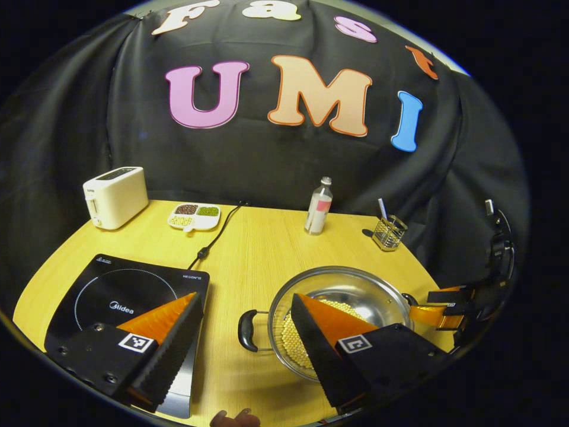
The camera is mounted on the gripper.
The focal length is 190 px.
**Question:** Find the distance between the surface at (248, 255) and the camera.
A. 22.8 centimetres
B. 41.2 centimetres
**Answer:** B. 41.2 centimetres

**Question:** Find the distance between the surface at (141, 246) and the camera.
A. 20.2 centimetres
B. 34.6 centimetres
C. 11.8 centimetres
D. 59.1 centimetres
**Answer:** B. 34.6 centimetres

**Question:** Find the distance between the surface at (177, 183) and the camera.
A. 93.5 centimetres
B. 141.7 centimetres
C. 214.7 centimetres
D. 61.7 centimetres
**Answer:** D. 61.7 centimetres

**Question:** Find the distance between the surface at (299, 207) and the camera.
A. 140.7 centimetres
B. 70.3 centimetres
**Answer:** B. 70.3 centimetres

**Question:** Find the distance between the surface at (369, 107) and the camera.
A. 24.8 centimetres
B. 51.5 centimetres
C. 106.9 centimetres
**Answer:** B. 51.5 centimetres

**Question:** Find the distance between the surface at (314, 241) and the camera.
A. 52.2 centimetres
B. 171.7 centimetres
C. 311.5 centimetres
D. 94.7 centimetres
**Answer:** A. 52.2 centimetres

